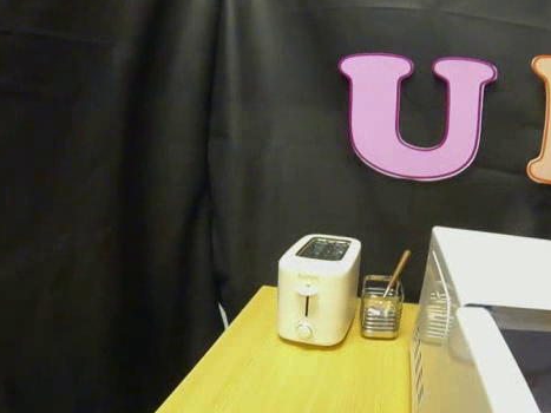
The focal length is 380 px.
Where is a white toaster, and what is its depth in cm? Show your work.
Position in the image: (322, 260)
Edge pixels: (277, 287), (357, 291)
Apparent span = √((357 − 277)² + (291 − 287)²) = 80 px
Physical span ≈ 13.1 cm
Depth = focal length × physical span / apparent span = 380 × 13.1 / 80 = 62.2 cm
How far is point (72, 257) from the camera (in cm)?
51.2
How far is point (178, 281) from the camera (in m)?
0.798
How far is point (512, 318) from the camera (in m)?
0.303
